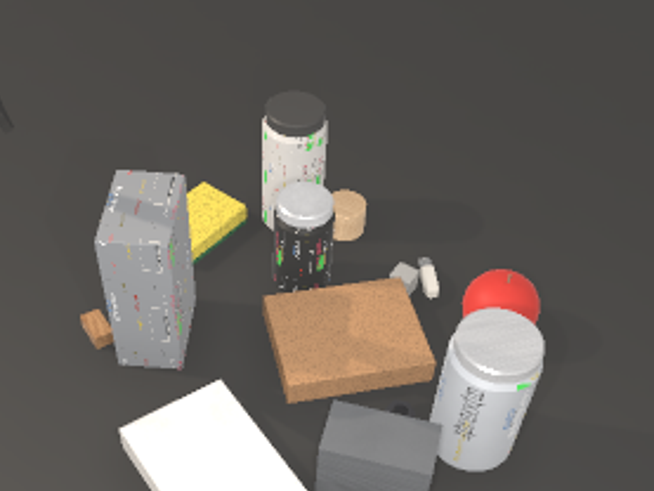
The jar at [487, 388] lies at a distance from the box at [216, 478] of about 9.6 inches.
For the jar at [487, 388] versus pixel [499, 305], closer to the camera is the jar at [487, 388].
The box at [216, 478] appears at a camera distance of 29.7 inches.
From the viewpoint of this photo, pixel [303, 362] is 33.7 inches away.
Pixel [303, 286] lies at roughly 37.1 inches from the camera.
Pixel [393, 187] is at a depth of 43.3 inches.
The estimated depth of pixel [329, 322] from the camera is 35.3 inches.
